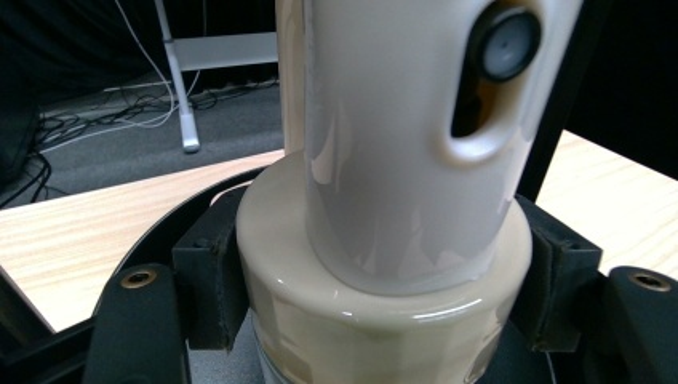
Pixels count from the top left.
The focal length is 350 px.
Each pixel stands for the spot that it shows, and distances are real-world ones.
distance from the spot at <335, 304> to the spot at <546, 304> = 4.8 cm
the spot at <170, 56> distance from viewpoint = 164.7 cm
lens-to-spot at <143, 167> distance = 148.4 cm
line length the spot at <221, 316> to the spot at <226, 103> = 216.0 cm
farther one between the spot at <226, 103> and the spot at <335, 304> = the spot at <226, 103>
depth reading for the spot at <58, 356> = 6.2 cm
range to the spot at <546, 304> = 7.4 cm
the spot at <58, 356> / the spot at <143, 167> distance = 163.1 cm
